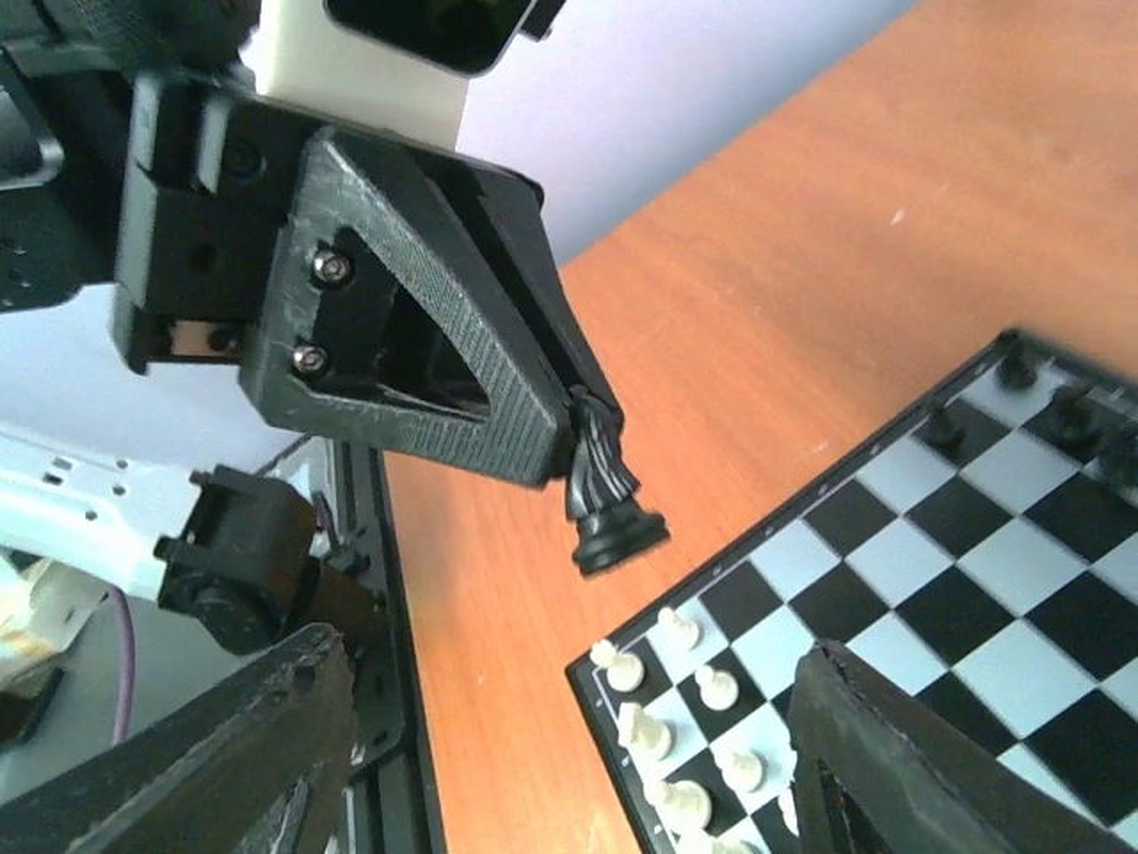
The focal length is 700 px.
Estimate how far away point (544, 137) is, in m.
0.632
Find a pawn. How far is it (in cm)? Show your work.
Position in the image: (623, 668)
Endpoints: (596, 643), (638, 686)
Span in pixels = sqrt((638 - 596)^2 + (686 - 643)^2) = 60 px
True span ≈ 2.8 cm
Depth = focal length * true span / span in pixels = 700 * 2.8 / 60 = 32.7 cm
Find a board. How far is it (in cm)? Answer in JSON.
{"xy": [969, 564], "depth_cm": 28.1}
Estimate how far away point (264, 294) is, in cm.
15.6
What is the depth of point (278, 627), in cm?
40.0
